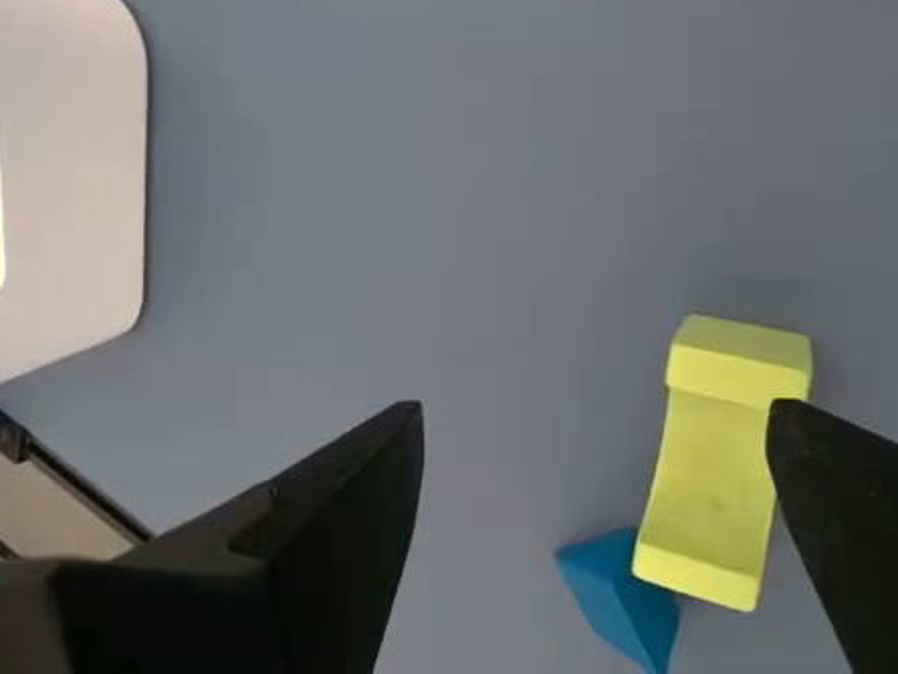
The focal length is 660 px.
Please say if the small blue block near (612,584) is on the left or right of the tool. right
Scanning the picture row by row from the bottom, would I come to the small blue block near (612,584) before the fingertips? yes
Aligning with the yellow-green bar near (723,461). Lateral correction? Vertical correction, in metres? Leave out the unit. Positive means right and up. +0.037, -0.035
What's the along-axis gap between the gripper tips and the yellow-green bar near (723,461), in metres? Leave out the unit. 0.042
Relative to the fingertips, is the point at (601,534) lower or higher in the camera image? lower
